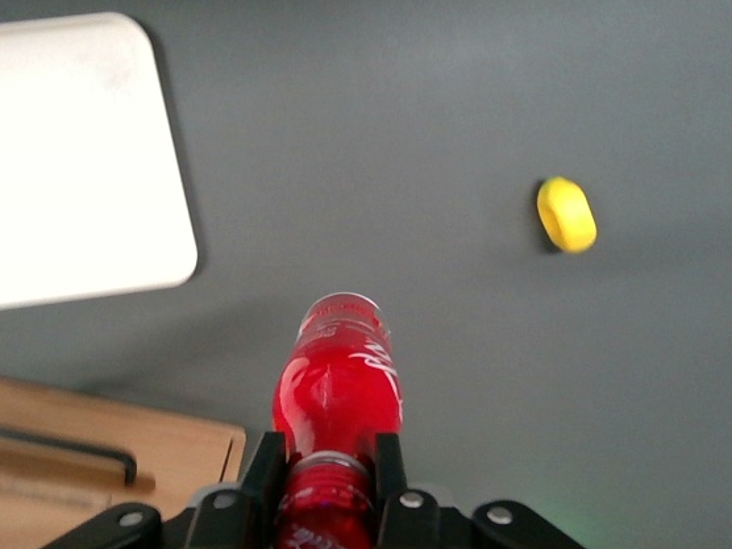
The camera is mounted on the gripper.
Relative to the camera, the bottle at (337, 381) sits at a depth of 17.7 cm.
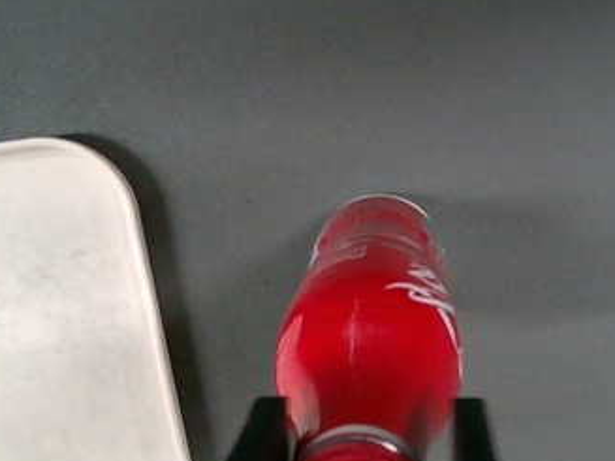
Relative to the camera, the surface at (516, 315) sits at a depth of 29.6 cm.
